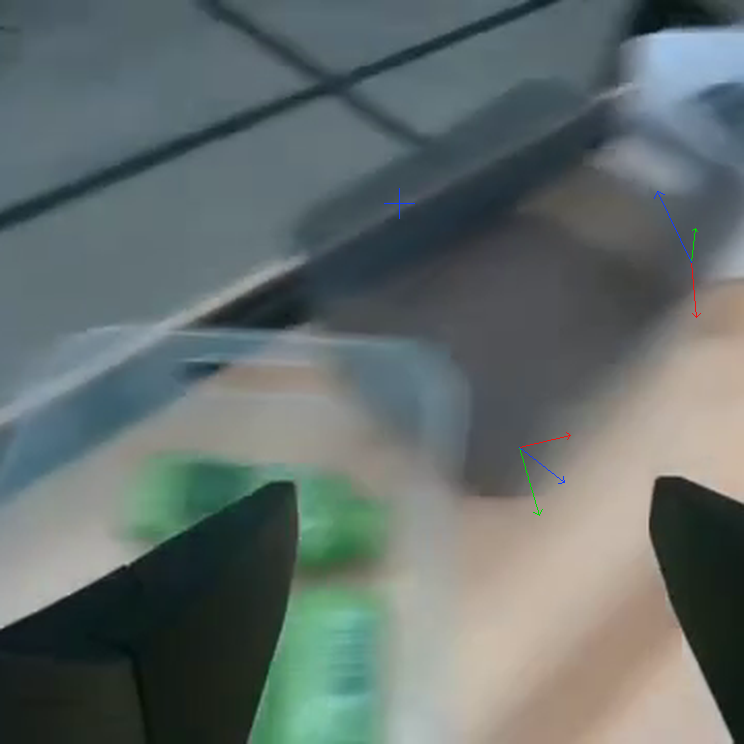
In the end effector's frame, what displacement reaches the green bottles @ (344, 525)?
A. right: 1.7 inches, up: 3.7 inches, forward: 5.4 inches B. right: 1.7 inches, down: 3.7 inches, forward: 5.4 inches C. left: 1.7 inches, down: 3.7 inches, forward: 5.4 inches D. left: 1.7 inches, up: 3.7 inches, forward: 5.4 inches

C

